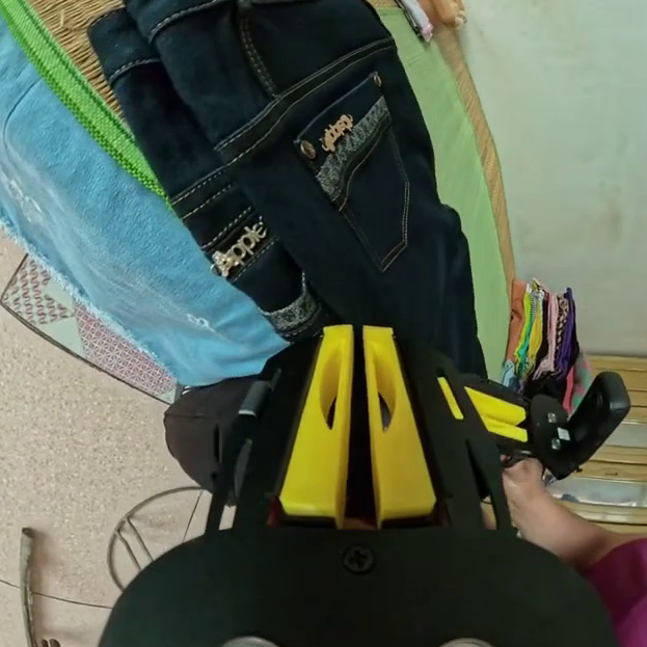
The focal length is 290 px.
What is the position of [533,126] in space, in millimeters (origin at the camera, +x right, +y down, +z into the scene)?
(809, -818, 819)

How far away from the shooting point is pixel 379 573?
0.041 m

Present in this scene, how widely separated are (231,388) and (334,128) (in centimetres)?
28.4

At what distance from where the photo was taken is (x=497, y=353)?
3.525 ft

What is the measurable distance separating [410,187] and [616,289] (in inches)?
68.51

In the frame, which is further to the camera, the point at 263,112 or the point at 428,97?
the point at 428,97

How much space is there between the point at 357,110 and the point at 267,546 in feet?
0.981

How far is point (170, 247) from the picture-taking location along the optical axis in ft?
0.592

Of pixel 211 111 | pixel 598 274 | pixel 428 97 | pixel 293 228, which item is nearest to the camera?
pixel 211 111

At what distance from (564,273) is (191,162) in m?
1.875

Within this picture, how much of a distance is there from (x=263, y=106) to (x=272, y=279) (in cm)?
10.9

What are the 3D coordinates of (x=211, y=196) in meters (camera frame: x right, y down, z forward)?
(-0.063, -0.070, 0.149)

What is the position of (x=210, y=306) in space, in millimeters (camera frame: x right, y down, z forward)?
(-88, -13, 219)

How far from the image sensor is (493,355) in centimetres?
100.1

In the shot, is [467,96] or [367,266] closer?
[367,266]

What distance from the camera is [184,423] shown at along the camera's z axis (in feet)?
1.249

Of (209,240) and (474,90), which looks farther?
(474,90)

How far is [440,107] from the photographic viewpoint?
0.548 m

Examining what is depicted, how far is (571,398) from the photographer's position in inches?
51.47

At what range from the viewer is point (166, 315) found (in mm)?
267

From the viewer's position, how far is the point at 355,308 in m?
0.237

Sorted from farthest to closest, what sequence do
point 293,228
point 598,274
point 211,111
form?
point 598,274 > point 293,228 > point 211,111

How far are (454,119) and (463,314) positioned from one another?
533 millimetres
